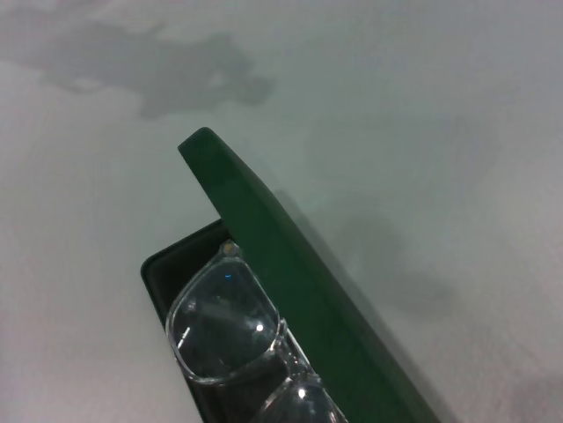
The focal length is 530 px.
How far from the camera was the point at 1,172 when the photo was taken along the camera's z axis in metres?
0.32

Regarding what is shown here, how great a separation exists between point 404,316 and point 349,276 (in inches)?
1.21

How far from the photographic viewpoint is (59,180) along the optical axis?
31.2 cm

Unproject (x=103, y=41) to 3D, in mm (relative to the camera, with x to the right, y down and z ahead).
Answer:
(-132, -123, 387)

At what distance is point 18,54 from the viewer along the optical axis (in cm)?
39.6

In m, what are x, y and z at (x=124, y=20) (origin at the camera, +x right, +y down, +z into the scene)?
(-0.121, -0.142, 0.399)

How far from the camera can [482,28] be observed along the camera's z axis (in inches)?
12.96

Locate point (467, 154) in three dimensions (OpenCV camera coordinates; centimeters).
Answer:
(9.2, -3.0, 27.4)

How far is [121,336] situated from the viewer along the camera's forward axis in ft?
0.81

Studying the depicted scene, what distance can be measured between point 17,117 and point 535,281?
1.054ft

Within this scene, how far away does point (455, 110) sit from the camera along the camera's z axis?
294 mm

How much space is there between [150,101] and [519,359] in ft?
0.83

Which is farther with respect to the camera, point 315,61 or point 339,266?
point 315,61

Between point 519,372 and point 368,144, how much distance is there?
0.446 feet

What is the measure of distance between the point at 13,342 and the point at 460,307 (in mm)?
205

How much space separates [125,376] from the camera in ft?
0.77

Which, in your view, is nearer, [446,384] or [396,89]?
[446,384]

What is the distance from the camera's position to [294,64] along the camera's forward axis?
0.34m

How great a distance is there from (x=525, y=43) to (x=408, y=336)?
197mm

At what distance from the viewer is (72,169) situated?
316mm
